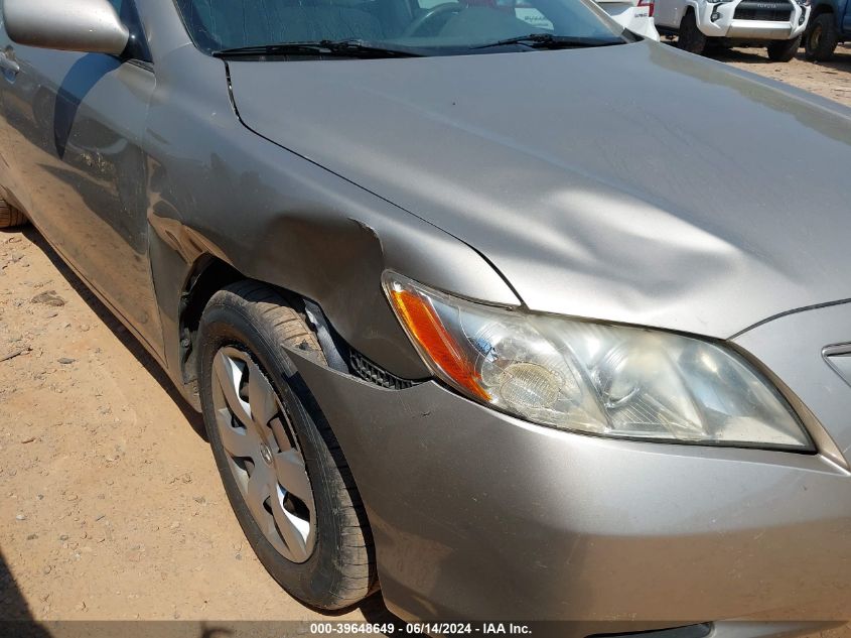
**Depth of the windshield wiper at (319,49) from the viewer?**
2636 mm

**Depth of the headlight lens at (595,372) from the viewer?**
1938 mm

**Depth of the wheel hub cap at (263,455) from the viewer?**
2457 mm

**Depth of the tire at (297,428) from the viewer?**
2234 mm

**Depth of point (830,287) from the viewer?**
1971 mm

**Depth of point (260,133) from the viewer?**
2307 mm

